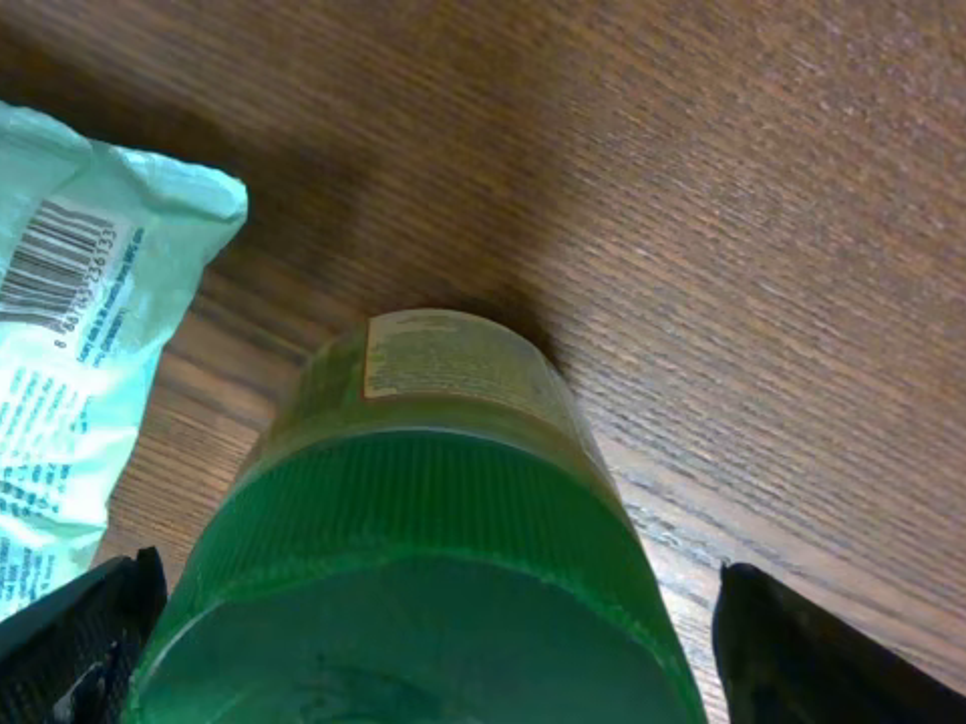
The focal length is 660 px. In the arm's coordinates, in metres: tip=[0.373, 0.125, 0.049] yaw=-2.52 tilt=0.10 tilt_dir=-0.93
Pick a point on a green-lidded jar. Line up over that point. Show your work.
Green-lidded jar: at (417, 590)
Spot straight below the gripper: (424, 429)
Gap right in the picture ≈ 0.000 m
Gap up in the picture ≈ 0.020 m, after correcting for the viewing angle (in raw pixels, the point is below the landing spot)
Picture right, in the arm's axes = (cos(yaw), sin(yaw)) = (cos(-2.52), sin(-2.52)) = (-0.813, -0.582)
Picture up, in the arm's axes = (-sin(yaw), cos(yaw)) = (0.582, -0.813)
Move = gap right × picture right + gap up × picture up = 0.000 × (-0.813, -0.582) + 0.020 × (0.582, -0.813) = (0.012, -0.016) m
Goal = tip + move = (0.373, 0.125) + (0.012, -0.016) = (0.385, 0.109) m
Distance to move = √(0.012² + (-0.016)²) = 0.02000 m
Lined up to begin with (within 0.02 m)? 0.02000 ≥ 0.02, so no
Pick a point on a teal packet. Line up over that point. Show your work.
Teal packet: at (1, 242)
Spot straight below the gripper: (424, 429)
Gap right in the picture ≈ -0.068 m
Gap up in the picture ≈ 0.048 m
Picture right, in the arm's axes = (cos(yaw), sin(yaw)) = (cos(-2.52), sin(-2.52)) = (-0.813, -0.582)
Picture up, in the arm's axes = (-sin(yaw), cos(yaw)) = (0.582, -0.813)
Move = gap right × picture right + gap up × picture up = -0.068 × (-0.813, -0.582) + 0.048 × (0.582, -0.813) = (0.083, 0.001) m
Goal = tip + move = (0.373, 0.125) + (0.083, 0.001) = (0.456, 0.126) m
Distance to move = √(0.083² + 0.001²) = 0.083 m
Lined up to begin with (within 0.02 m)? 0.083 ≥ 0.02, so no
